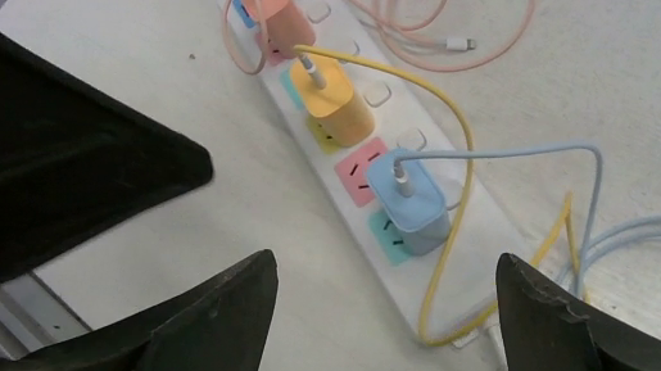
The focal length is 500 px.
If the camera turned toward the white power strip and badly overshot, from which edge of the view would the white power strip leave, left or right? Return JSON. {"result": "left"}
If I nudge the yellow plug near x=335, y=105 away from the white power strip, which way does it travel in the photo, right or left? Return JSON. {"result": "left"}
